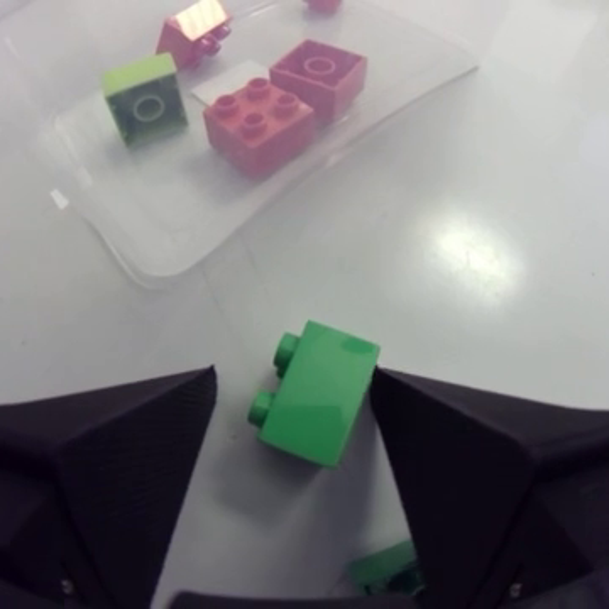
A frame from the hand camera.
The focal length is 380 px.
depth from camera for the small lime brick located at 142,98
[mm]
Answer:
137 mm
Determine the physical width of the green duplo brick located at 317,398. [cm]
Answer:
2.0 cm
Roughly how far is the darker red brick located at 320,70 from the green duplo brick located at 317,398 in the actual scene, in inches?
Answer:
5.2 in
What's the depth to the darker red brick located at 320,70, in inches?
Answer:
5.7 in
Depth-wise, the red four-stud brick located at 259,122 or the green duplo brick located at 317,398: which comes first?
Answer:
The green duplo brick
